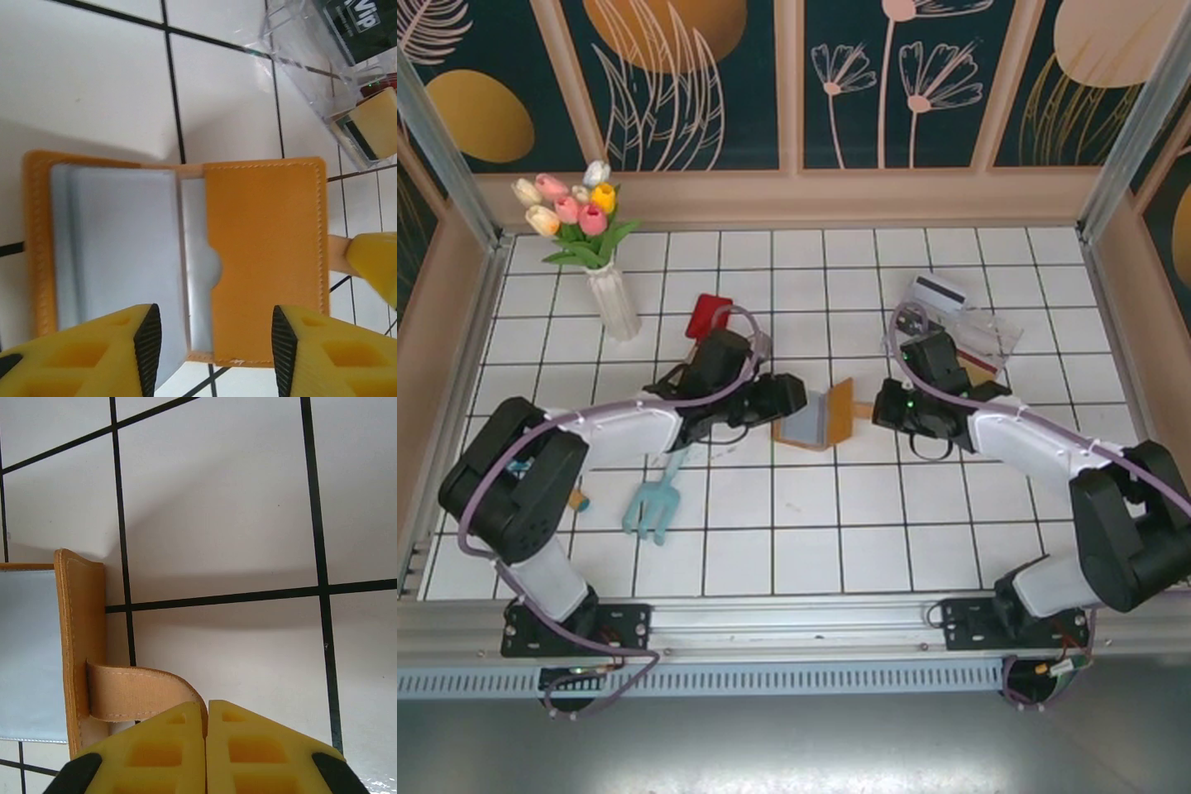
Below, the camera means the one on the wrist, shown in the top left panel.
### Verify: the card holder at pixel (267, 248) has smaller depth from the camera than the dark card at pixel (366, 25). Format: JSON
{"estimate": true}

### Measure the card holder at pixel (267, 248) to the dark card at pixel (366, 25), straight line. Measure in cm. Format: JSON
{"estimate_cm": 20.4}

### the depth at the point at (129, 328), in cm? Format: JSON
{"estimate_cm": 7.5}

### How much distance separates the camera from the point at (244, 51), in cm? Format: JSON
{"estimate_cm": 22.2}

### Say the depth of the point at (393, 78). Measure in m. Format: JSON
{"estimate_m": 0.265}

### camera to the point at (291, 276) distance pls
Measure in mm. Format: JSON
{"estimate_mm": 155}

